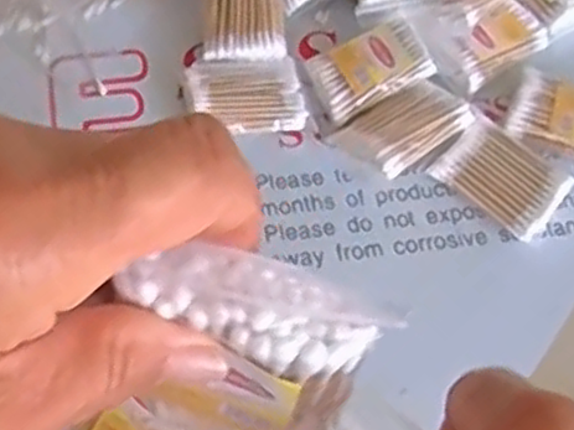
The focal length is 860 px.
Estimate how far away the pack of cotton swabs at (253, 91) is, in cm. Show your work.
Endpoints: (184, 100), (304, 95)
Physical size ≈ 7.9 cm
Apparent size = √((304 − 184)² + (100 − 95)²) = 120 px
Distance = focal length × physical size ÷ apparent size = 860 × 7.9 ÷ 120 = 56.6 cm
